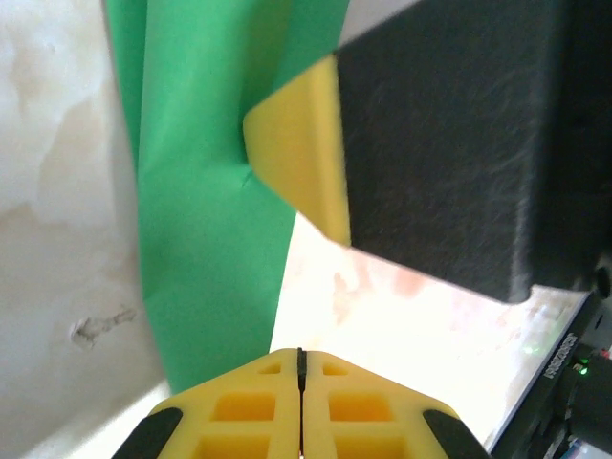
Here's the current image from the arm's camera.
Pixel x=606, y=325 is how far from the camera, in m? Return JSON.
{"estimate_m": 0.312}
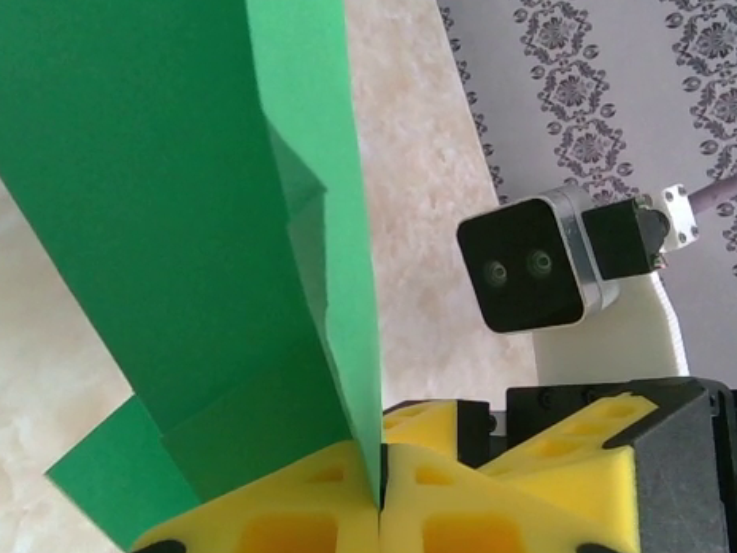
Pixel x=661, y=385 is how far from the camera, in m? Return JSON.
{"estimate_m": 0.156}
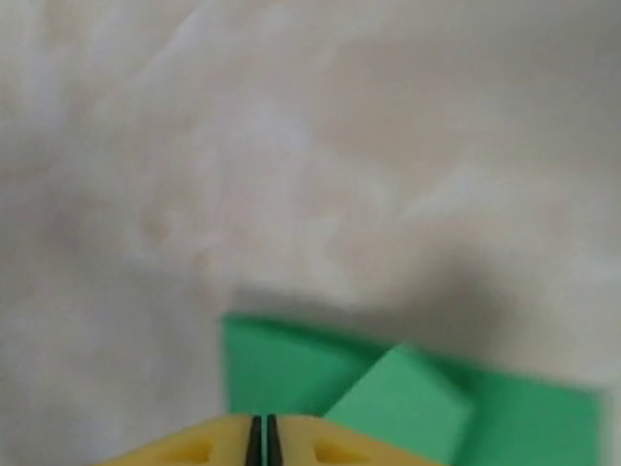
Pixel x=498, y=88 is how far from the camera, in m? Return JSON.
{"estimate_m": 0.141}
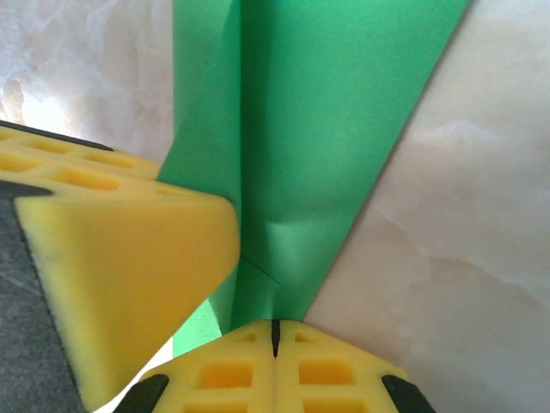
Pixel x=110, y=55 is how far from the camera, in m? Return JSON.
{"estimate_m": 0.115}
